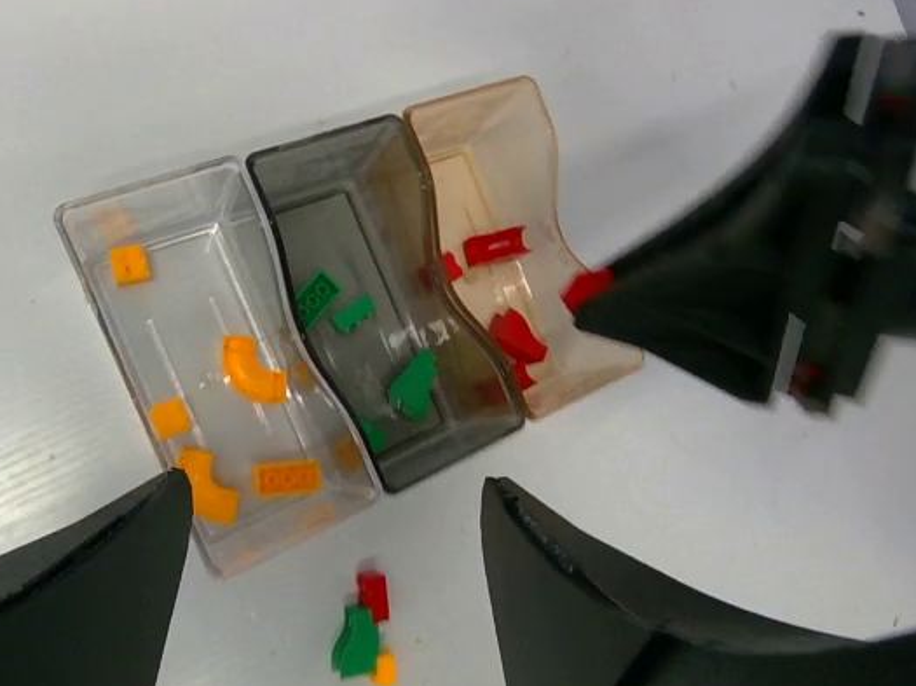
Operator: Looking through the back of a transparency of this image, is the green lego at (407, 393) on the right or left of the orange lego at (213, 500)?
Robot: Left.
Operator: Ranking the objects by how close they appear to the image's bottom edge, closest first, does the red lego at (508, 329) rank above the orange lego at (213, 500)?
Robot: No.
Operator: Would a robot be mistaken if it reported that the orange lego at (213, 500) appears right of the green lego at (407, 393) in the camera image?
Robot: Yes.
Operator: If you spun the picture half a turn, which of the orange lego at (213, 500) or the red lego at (508, 329) would sit higher in the frame?
Robot: The orange lego.
